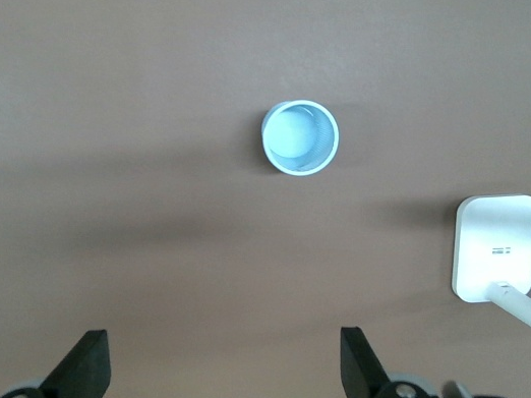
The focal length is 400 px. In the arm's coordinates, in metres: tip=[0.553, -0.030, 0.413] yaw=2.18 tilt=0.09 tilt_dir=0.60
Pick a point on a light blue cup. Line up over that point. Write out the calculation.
Light blue cup: pixel (299, 128)
Where the gripper would land: (240, 173)
Gap right in the image: about 0.084 m
Gap up in the image: about 0.063 m
Image right, in the arm's axes = (cos(yaw), sin(yaw)) = (cos(2.18), sin(2.18)) = (-0.572, 0.820)
Image up, in the arm's axes = (-sin(yaw), cos(yaw)) = (-0.820, -0.572)
Move = gap right * image right + gap up * image up = 0.084 * (-0.572, 0.820) + 0.063 * (-0.820, -0.572) = (-0.100, 0.033) m
New position = tip + move = (0.553, -0.030) + (-0.100, 0.033) = (0.453, 0.003) m
Length of the move = sqrt((-0.100)^2 + 0.033^2) = 0.105 m
Lined up to begin with (within 0.02 m)? 0.105 >= 0.02, so no
